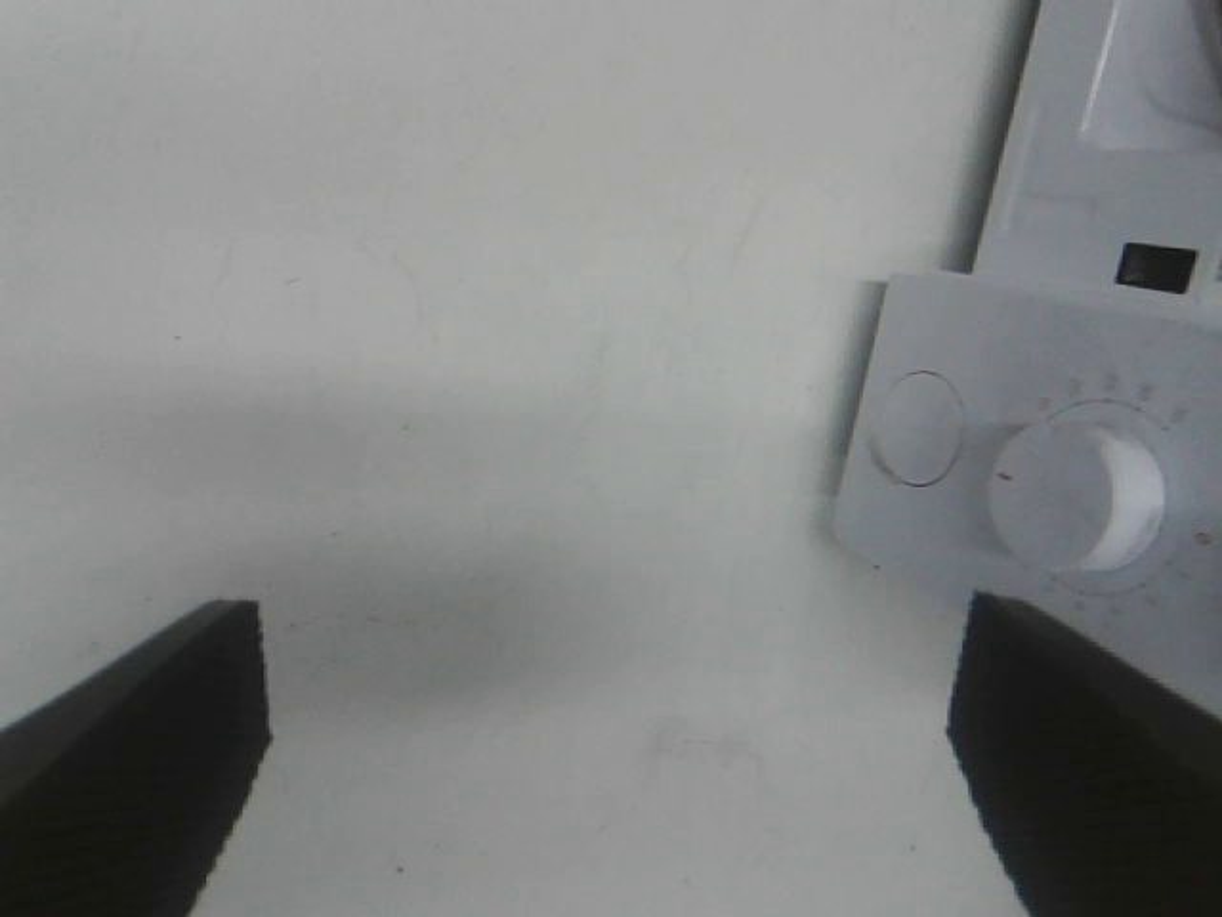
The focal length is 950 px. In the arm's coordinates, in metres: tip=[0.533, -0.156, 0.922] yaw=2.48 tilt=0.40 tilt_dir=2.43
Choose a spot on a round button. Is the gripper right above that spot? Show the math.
Round button: at (919, 425)
Going straight down, the gripper lands at: (362, 325)
Gap right in the picture: about 0.159 m
Gap up in the picture: about -0.036 m
Picture right, in the arm's axes = (cos(yaw), sin(yaw)) = (cos(2.48), sin(2.48)) = (-0.789, 0.614)
Picture up, in the arm's axes = (-sin(yaw), cos(yaw)) = (-0.614, -0.789)
Move = gap right * picture right + gap up * picture up = 0.159 * (-0.789, 0.614) + (-0.036) * (-0.614, -0.789) = (-0.103, 0.126) m
Target = tip + move = (0.533, -0.156) + (-0.103, 0.126) = (0.430, -0.030) m
Distance to move = sqrt((-0.103)^2 + 0.126^2) = 0.163 m
Lined up (within 0.02 m)? 0.163 >= 0.02, so no
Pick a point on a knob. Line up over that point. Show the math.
Knob: at (1081, 499)
Going straight down, the gripper lands at: (362, 325)
Gap right in the picture: about 0.144 m
Gap up in the picture: about -0.026 m
Picture right, in the arm's axes = (cos(yaw), sin(yaw)) = (cos(2.48), sin(2.48)) = (-0.789, 0.614)
Picture up, in the arm's axes = (-sin(yaw), cos(yaw)) = (-0.614, -0.789)
Move = gap right * picture right + gap up * picture up = 0.144 * (-0.789, 0.614) + (-0.026) * (-0.614, -0.789) = (-0.098, 0.109) m
Target = tip + move = (0.533, -0.156) + (-0.098, 0.109) = (0.435, -0.047) m
Distance to move = sqrt((-0.098)^2 + 0.109^2) = 0.147 m
Lined up before the move (within 0.02 m)? 0.147 >= 0.02, so no
